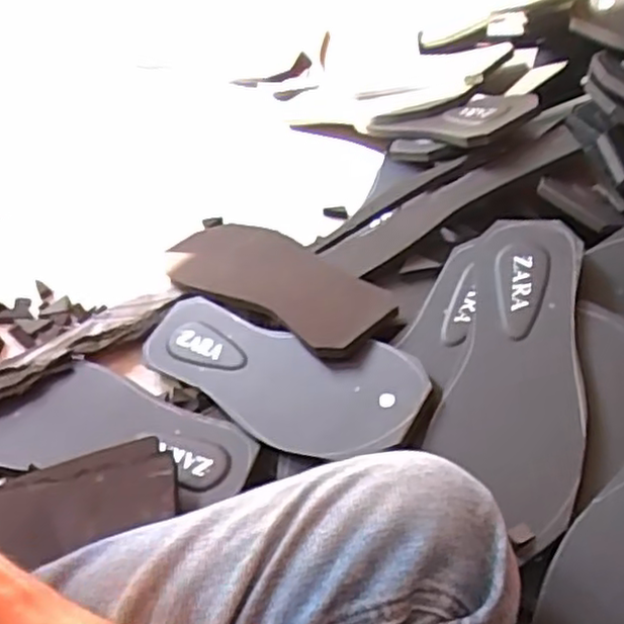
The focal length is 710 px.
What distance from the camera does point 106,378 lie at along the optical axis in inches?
23.20

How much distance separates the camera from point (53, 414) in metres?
0.570

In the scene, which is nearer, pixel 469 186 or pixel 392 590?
pixel 392 590

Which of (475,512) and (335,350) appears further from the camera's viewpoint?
(335,350)

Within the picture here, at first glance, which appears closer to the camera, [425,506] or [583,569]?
[425,506]

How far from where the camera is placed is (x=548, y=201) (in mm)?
551

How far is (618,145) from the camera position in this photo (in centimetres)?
57.8

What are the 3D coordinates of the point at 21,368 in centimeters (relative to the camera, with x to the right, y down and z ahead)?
(-23.7, 4.6, 58.6)

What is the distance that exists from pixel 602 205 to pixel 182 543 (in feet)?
1.333

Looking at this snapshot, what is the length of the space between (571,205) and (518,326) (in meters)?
0.121

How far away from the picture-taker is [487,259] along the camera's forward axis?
536 mm

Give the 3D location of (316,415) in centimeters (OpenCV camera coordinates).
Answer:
(0.3, 7.4, 51.1)

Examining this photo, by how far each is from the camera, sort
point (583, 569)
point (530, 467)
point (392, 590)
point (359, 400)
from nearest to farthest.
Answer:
point (392, 590) < point (583, 569) < point (530, 467) < point (359, 400)

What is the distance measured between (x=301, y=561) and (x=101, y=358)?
1.141ft

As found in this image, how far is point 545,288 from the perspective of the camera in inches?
19.54

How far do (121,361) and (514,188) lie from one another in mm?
359

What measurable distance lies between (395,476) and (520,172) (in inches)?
12.73

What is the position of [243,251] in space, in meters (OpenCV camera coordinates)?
(-0.064, -0.057, 0.666)

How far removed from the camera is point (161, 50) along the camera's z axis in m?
0.915

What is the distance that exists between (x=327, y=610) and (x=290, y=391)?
0.757 ft

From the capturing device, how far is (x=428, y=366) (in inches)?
20.57

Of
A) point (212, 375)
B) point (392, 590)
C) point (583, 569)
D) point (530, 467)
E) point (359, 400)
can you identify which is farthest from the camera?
point (212, 375)

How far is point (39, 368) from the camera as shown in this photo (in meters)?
0.591
